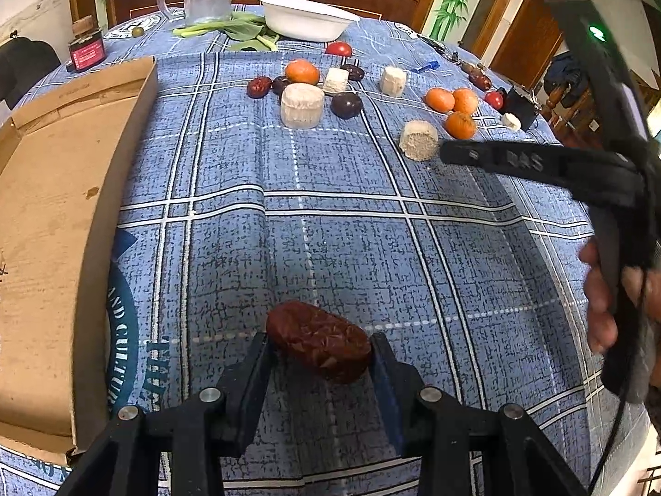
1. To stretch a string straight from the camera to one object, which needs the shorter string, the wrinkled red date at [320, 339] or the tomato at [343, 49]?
the wrinkled red date
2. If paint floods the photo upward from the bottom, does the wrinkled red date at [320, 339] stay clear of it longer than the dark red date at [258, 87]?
no
